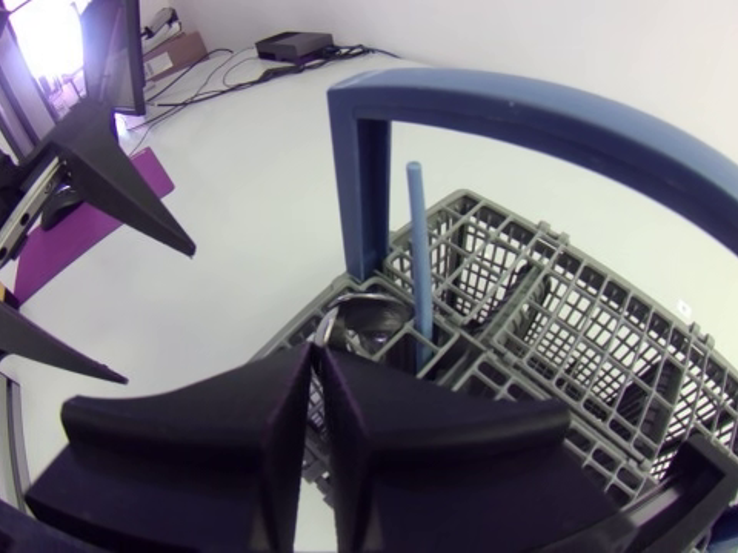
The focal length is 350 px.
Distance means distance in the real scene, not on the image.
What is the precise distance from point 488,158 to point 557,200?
10.4 cm

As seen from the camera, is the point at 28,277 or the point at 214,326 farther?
the point at 28,277

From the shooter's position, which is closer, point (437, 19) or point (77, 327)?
point (77, 327)

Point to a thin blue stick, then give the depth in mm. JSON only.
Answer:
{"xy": [415, 248], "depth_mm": 105}

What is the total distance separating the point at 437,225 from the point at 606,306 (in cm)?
9.3

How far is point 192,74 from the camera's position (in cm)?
90.7

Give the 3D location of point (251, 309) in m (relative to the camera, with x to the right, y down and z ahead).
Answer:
(-0.103, 0.030, 0.297)

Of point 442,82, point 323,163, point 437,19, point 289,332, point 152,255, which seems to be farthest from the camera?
point 437,19

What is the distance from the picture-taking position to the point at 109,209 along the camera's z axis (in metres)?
0.13

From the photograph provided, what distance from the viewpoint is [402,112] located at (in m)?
0.07

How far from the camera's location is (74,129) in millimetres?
102

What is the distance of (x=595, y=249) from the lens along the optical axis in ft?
0.97

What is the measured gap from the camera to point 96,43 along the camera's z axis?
1.883ft

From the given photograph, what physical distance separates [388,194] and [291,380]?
0.07 meters

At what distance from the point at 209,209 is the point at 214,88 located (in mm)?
564

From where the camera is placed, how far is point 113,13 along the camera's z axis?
0.45 meters

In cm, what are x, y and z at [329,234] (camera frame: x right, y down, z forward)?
(-3.9, -4.2, 34.5)

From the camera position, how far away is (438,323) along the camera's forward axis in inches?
4.98
